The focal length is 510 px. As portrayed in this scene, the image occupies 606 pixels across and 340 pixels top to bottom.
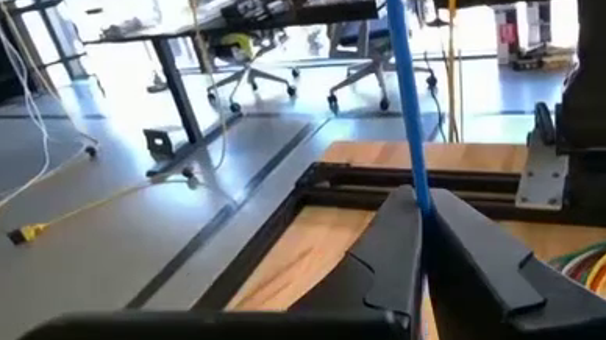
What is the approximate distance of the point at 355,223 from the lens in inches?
21.82

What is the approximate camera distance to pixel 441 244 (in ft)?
0.28

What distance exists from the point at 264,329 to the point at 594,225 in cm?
50.0

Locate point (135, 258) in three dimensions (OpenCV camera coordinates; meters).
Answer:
(-0.637, 0.336, 2.068)

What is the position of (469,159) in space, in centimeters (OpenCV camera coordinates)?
(20.3, -1.2, 59.6)

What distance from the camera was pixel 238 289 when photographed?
0.53 meters

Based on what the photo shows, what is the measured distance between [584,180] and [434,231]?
1.499 feet

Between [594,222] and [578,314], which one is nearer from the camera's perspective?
[578,314]

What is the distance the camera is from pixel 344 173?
2.091 ft

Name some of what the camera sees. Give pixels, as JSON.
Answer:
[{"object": "cords", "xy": [392, 22]}]

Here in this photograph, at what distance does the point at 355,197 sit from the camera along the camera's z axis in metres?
0.58

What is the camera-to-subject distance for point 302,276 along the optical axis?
1.664 feet

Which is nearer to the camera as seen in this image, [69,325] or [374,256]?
[69,325]

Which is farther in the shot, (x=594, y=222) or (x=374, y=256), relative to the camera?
(x=594, y=222)

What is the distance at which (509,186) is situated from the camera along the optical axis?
0.54 metres

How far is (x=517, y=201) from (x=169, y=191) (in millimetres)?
2124

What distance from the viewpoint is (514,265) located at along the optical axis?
6.8 cm

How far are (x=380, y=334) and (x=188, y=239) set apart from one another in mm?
2101
